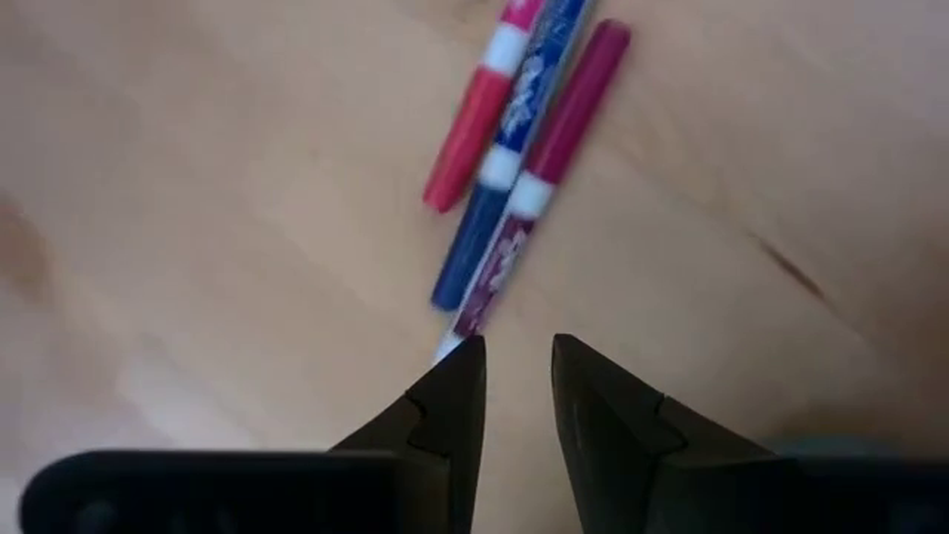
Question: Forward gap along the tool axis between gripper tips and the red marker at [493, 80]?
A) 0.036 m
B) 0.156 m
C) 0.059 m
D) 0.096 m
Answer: C) 0.059 m

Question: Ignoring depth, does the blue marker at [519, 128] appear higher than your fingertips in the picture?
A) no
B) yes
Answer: B) yes

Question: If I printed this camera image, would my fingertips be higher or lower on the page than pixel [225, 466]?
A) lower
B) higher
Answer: B) higher

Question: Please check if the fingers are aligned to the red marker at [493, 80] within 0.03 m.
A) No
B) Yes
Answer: A) No

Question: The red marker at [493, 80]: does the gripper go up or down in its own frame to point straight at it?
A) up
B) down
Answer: A) up

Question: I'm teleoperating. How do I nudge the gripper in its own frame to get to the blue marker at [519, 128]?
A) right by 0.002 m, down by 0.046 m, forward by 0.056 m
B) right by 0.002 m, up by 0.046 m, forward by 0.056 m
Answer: B) right by 0.002 m, up by 0.046 m, forward by 0.056 m

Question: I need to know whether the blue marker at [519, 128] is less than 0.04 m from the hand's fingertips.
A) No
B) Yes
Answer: A) No

